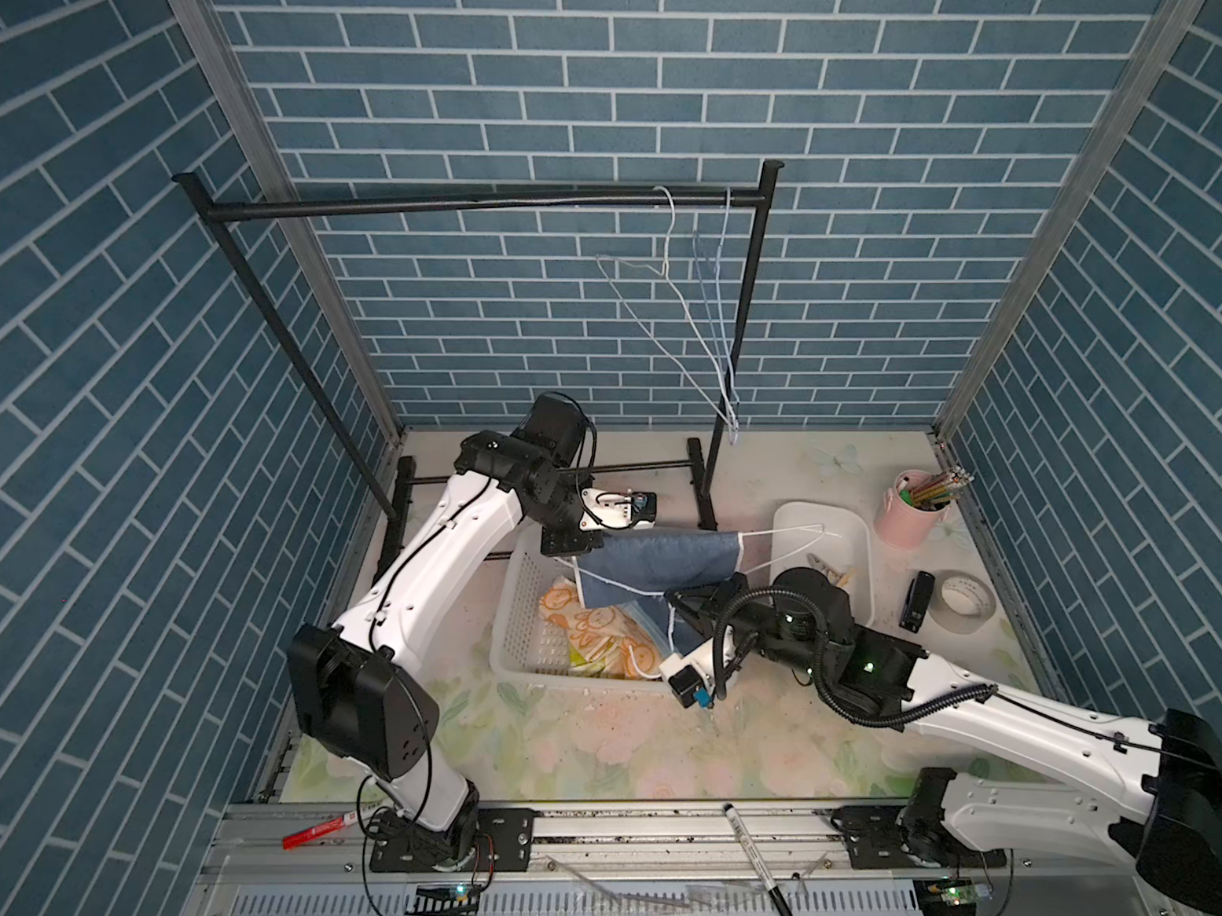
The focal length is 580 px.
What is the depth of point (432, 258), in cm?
97.5
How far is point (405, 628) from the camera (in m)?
0.45
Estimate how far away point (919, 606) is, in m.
0.94
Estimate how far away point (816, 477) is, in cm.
116.1
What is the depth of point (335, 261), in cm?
97.5
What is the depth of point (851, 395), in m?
1.21
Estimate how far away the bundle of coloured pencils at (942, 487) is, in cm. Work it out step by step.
Edge pixels: (912, 498), (973, 476)
Actual span ≈ 10.1 cm
Span in the image = sqrt((973 - 912)^2 + (498 - 476)^2) = 65 px
Depth = focal length * actual span / span in the image = 580 * 10.1 / 65 = 90.1 cm
